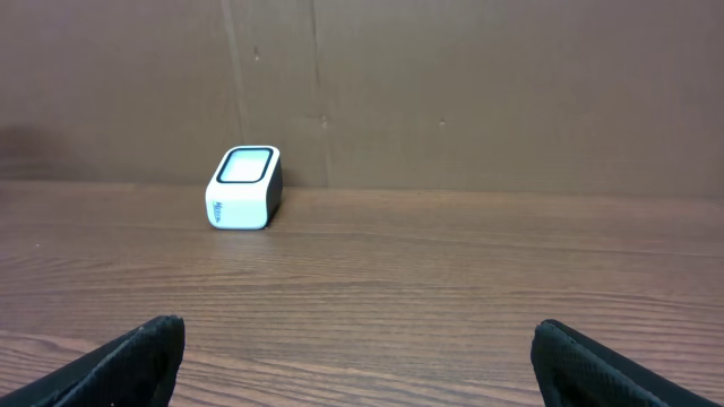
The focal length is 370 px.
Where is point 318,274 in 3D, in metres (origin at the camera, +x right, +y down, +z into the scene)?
(-0.047, 0.084, 0.427)

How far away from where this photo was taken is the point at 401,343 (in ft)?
1.076

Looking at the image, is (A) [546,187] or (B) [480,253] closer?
(B) [480,253]

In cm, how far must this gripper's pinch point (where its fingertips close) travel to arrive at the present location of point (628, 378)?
5.7

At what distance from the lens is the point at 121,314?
1.232 feet

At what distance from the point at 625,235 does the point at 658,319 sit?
0.543ft

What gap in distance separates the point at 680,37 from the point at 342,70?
45.8cm

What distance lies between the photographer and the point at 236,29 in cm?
57.3

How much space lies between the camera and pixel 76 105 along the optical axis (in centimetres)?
68.3

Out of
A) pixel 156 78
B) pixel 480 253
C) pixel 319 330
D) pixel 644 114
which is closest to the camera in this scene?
pixel 319 330

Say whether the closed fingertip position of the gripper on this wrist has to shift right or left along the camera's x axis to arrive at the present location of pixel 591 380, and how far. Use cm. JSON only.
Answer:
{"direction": "right", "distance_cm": 4.6}

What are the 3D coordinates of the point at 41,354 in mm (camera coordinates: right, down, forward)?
(-289, 139, 331)

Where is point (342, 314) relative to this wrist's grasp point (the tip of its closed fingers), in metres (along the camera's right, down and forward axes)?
(-0.016, 0.077, 0.268)

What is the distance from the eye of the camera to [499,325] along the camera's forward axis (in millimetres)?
343

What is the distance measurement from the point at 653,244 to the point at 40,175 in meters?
1.096

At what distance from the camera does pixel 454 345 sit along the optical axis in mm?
323

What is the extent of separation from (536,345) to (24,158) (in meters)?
1.004

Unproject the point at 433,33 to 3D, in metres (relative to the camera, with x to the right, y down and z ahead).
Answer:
(0.108, -0.243, 0.527)

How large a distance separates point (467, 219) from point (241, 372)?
36.1cm

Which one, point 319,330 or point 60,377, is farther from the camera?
point 319,330

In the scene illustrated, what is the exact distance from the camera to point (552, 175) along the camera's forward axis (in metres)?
0.582

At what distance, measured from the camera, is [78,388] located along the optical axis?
6.2 centimetres

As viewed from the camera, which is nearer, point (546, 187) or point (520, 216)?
point (520, 216)

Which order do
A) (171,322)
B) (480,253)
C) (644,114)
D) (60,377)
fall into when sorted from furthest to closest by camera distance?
(644,114) > (480,253) > (171,322) > (60,377)

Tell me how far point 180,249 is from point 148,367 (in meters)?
0.449

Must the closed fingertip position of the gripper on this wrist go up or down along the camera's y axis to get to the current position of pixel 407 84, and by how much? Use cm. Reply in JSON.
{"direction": "up", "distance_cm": 21.6}

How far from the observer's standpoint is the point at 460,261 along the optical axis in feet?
1.438
